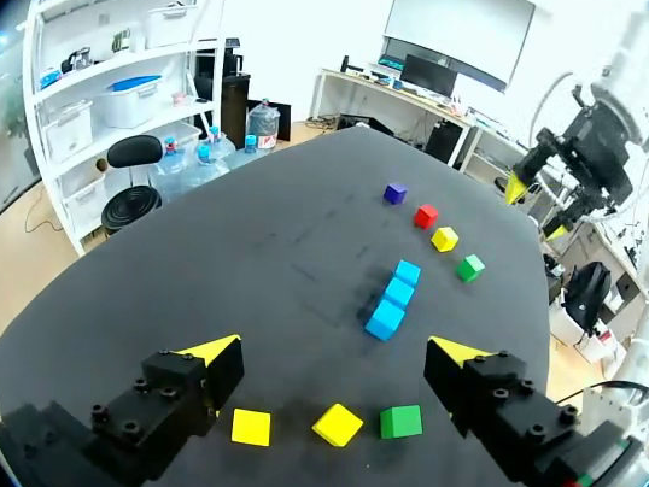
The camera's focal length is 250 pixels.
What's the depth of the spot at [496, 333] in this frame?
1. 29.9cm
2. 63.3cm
1
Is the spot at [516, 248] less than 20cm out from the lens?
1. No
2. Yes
1
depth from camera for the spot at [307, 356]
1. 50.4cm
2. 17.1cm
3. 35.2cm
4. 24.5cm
4
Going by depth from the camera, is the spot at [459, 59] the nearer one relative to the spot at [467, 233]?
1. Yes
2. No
2
